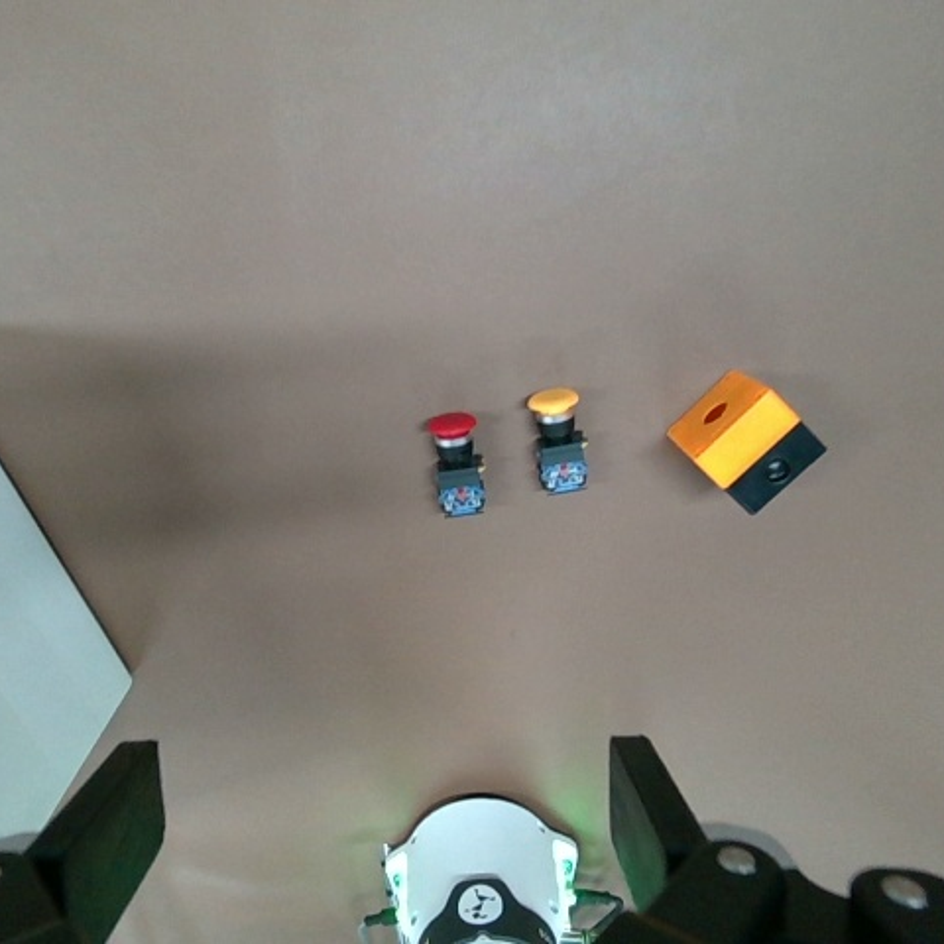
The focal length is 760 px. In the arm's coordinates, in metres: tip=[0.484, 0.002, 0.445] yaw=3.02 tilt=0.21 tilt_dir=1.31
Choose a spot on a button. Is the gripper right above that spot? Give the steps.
Button: at (451, 459)
Spot straight below the gripper: (431, 365)
Gap right in the picture ≈ 0.015 m
Gap up in the picture ≈ -0.071 m
Picture right, in the arm's axes = (cos(yaw), sin(yaw)) = (cos(3.02), sin(3.02)) = (-0.993, 0.121)
Picture up, in the arm's axes = (-sin(yaw), cos(yaw)) = (-0.121, -0.993)
Move = gap right × picture right + gap up × picture up = 0.015 × (-0.993, 0.121) + (-0.071) × (-0.121, -0.993) = (-0.006, 0.072) m
Goal = tip + move = (0.484, 0.002) + (-0.006, 0.072) = (0.478, 0.074) m
Length of the move = √((-0.006)² + 0.072²) = 0.072 m
Lined up (within 0.02 m)? 0.072 ≥ 0.02, so no
